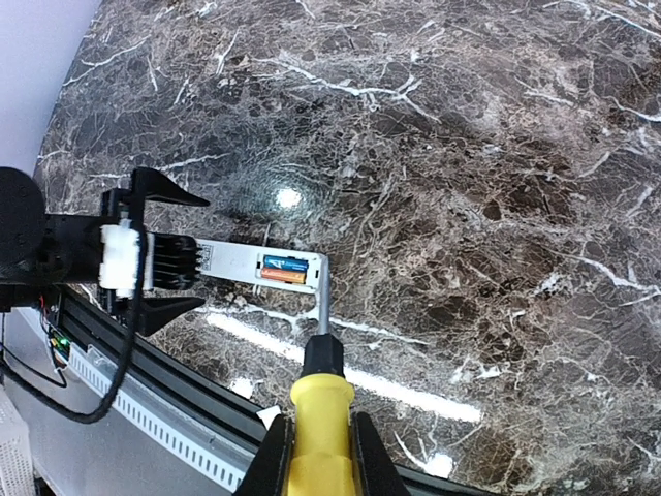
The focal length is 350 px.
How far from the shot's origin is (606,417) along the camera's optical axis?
8.52 inches

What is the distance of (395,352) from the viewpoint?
11.48 inches

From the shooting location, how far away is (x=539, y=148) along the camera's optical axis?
260 millimetres

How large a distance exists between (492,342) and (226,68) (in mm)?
412

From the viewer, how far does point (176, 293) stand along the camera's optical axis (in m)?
0.38

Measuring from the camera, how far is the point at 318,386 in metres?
0.09

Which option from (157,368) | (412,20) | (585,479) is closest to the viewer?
(585,479)

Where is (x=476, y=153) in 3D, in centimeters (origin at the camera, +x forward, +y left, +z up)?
(28.0, -13.5, 8.3)

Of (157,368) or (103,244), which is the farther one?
(157,368)

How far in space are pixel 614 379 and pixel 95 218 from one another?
453 mm

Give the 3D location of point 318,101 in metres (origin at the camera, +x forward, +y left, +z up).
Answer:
(0.337, 0.002, 0.148)

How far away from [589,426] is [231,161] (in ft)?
1.44

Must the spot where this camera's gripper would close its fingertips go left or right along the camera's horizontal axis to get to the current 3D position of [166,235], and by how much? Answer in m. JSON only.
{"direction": "left", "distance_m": 0.098}

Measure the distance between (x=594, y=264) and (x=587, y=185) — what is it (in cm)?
6.8

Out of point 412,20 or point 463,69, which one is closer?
point 463,69

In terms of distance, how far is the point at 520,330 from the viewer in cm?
25.6

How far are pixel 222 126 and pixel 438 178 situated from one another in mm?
243

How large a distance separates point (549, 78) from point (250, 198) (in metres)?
0.32

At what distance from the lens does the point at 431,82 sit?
11.72 inches

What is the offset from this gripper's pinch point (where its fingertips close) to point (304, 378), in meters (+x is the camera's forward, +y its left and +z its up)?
(0.004, 0.005, 0.015)

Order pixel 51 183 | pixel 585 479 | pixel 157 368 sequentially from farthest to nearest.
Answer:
pixel 51 183 → pixel 157 368 → pixel 585 479

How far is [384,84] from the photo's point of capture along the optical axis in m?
0.31

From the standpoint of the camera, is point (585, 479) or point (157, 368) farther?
point (157, 368)

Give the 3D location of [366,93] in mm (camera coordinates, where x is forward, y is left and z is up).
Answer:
(320, -44, 151)

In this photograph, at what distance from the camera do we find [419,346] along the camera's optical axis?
11.21 inches

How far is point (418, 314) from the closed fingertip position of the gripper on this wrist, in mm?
211

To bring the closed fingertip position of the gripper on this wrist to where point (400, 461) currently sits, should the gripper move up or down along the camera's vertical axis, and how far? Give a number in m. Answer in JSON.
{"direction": "down", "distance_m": 0.142}
